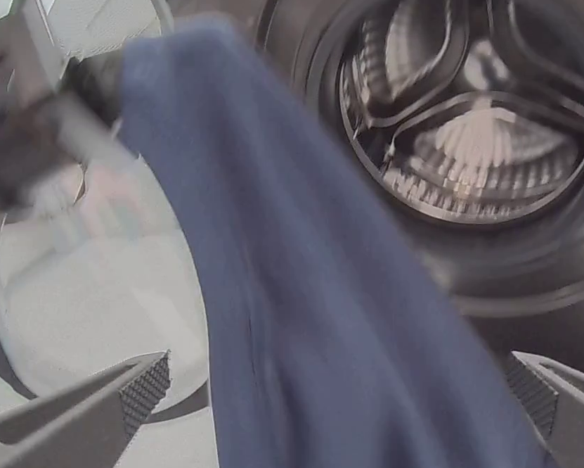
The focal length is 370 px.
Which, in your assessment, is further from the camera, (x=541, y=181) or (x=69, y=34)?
(x=69, y=34)

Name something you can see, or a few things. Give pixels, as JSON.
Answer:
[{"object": "shirt", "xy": [317, 310]}]

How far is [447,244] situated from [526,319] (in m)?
0.132

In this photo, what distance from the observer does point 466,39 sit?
0.471 meters

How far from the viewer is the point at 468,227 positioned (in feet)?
1.384

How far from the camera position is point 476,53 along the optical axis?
1.565 ft

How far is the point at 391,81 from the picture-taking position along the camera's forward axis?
0.612 meters

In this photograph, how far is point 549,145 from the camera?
1.643 feet

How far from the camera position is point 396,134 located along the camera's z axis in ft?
2.180

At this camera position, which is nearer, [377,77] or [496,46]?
[496,46]

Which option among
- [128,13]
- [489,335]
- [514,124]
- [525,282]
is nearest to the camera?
[525,282]

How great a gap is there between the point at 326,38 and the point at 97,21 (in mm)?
2049

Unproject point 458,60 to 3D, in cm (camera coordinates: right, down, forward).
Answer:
(26.5, -27.3, 50.0)

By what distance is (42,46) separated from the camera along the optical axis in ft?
6.981

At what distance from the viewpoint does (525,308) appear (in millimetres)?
369

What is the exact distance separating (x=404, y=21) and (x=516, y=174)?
0.333m

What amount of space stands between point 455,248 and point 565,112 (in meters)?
0.313

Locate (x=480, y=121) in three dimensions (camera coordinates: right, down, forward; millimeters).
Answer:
(320, -185, 548)
